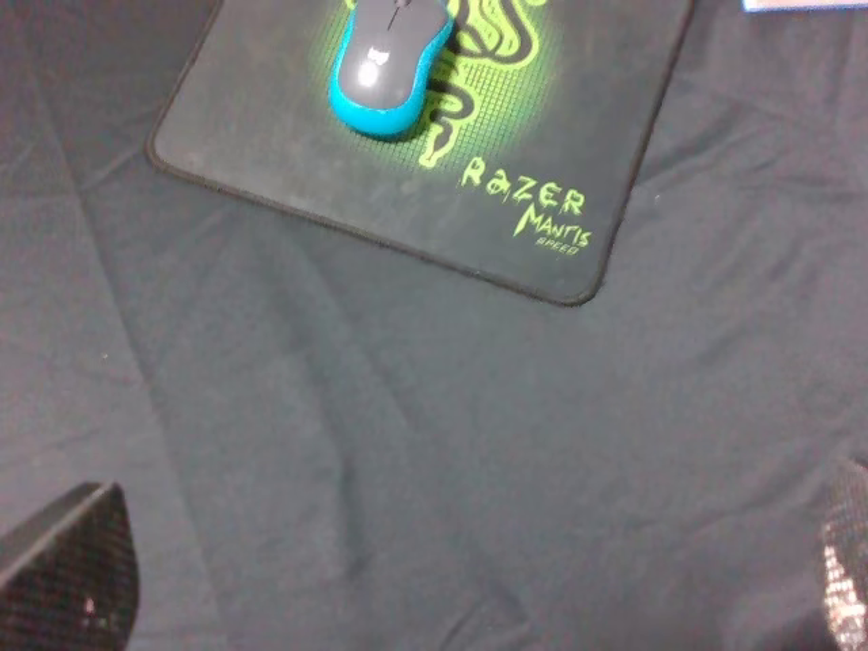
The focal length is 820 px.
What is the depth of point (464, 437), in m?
0.43
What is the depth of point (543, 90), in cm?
48.8
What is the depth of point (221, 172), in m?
0.47
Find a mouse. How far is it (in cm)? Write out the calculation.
Pixel: (393, 44)
Edges: (341, 46), (428, 75)
Apparent size = √((428 - 341)² + (75 - 46)²) = 92 px
Physical size ≈ 5.0 cm
Distance = focal length · physical size / apparent size = 820 · 5.0 / 92 = 44.6 cm
